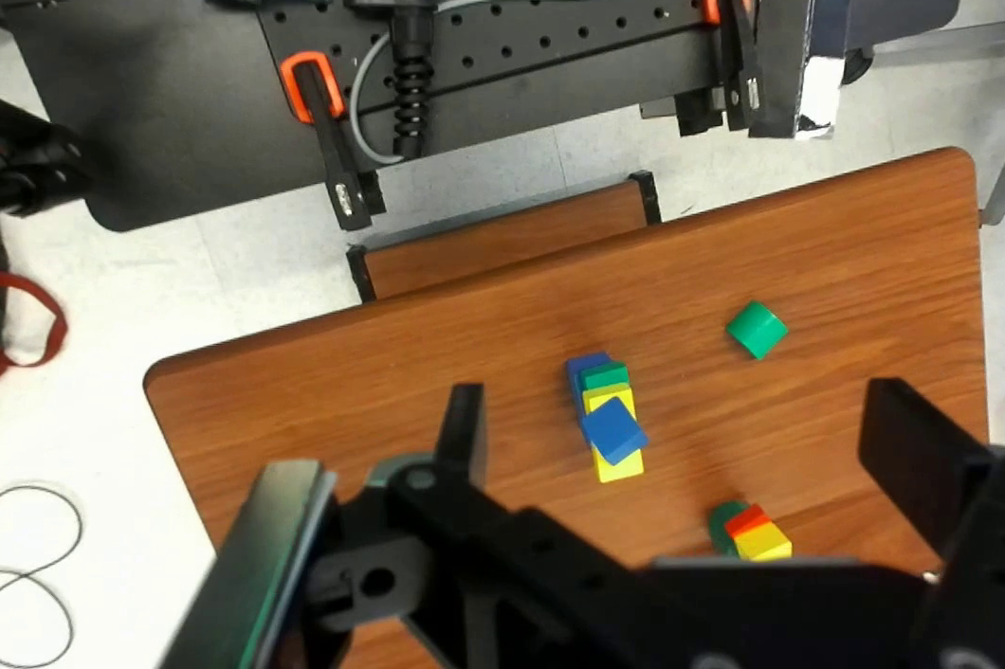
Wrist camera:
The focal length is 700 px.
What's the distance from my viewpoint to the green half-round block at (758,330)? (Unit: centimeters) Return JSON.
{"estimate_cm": 50.5}
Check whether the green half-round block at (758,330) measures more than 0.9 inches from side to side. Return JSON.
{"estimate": true}
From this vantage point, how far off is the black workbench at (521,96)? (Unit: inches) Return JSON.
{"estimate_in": 18.1}
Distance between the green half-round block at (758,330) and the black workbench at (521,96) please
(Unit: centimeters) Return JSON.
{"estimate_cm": 23.4}
